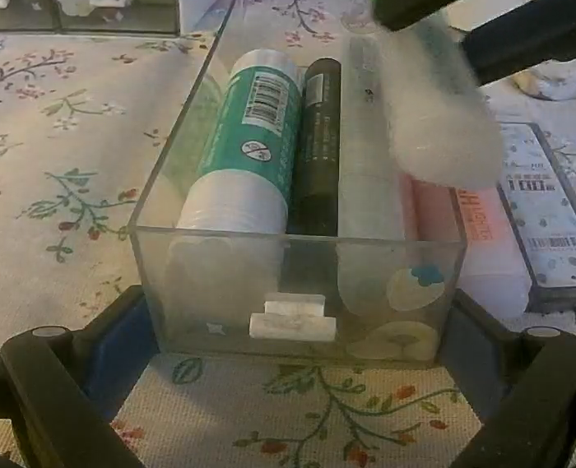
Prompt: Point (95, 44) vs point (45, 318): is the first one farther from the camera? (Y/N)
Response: Y.

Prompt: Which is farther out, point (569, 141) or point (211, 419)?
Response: Point (569, 141).

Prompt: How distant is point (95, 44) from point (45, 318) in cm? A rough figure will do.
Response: 18 cm.

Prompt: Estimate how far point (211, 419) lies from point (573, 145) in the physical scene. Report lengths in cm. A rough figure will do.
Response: 18 cm.

